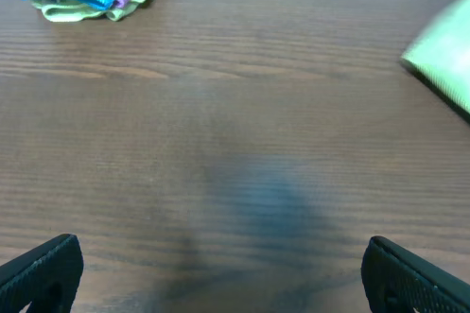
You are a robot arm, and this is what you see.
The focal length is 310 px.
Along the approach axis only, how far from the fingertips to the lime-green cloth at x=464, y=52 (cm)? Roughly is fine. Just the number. 21
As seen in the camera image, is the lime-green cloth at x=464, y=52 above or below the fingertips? above
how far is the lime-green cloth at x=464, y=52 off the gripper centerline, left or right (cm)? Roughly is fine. right: 22
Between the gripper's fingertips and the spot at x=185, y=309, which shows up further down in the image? the spot at x=185, y=309
